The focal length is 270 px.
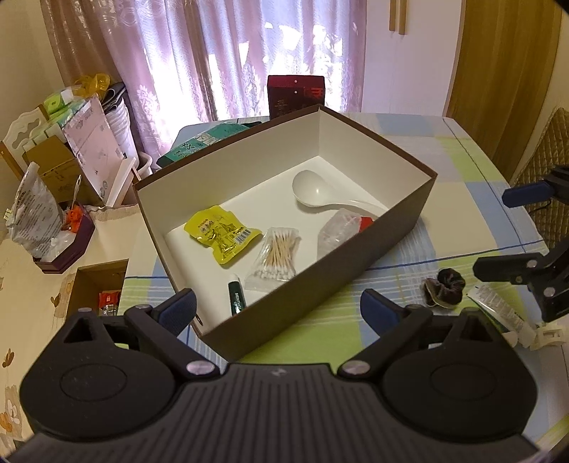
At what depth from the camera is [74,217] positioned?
2.553 ft

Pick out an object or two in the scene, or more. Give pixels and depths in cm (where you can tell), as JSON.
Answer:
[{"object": "clear packet", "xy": [338, 230]}, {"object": "yellow snack packet", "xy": [222, 233], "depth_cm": 38.9}, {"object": "white clip", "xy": [548, 337]}, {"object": "white spoon", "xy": [313, 192], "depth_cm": 43.9}, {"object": "dark red carton", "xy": [296, 94], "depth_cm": 43.5}, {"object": "white tube", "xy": [500, 313]}]

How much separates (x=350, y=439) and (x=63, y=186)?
1199 mm

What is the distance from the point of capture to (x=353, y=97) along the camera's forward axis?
1.407m

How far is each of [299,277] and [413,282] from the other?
0.205m

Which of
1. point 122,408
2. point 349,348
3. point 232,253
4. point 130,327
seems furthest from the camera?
point 232,253

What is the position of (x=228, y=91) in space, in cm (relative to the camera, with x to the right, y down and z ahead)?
(-28.5, -75.6, 133.8)

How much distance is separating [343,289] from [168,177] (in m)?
0.290

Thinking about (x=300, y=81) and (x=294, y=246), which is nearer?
(x=294, y=246)

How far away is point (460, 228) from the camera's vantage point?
38.6cm

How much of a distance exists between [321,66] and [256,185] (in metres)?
1.184

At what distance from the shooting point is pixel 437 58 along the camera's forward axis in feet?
1.928

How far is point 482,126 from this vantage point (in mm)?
651

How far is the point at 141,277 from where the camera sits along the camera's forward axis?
1.204 feet

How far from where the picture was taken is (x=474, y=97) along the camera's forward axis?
22.64 inches

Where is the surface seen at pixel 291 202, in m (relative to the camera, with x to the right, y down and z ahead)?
(0.020, -0.040, 0.443)

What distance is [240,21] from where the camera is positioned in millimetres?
1046

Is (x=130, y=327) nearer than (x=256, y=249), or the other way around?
(x=130, y=327)
